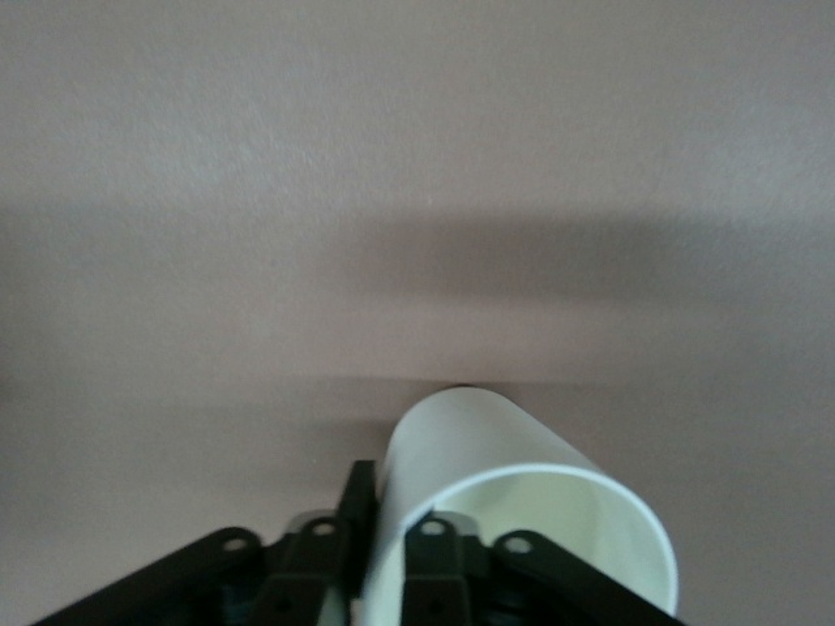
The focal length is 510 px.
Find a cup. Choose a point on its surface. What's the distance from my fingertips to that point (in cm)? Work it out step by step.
Where the fingertips would meet: pixel (389, 509), depth ≈ 16.4 cm
Cup: pixel (471, 455), depth ≈ 12.7 cm
Ahead = object depth - fingertip depth = 12.7 - 16.4 = -3.7 cm
Right of the fingertips ≈ 2.3 cm
Down from the fingertips ≈ -2.8 cm
Straight-line distance = √(ahead² + right² + down²) = √((-3.7)² + 2.3² + (-2.8)²) = 5.2 cm
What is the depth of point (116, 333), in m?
0.197
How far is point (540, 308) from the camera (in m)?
0.192
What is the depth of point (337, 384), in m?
0.200
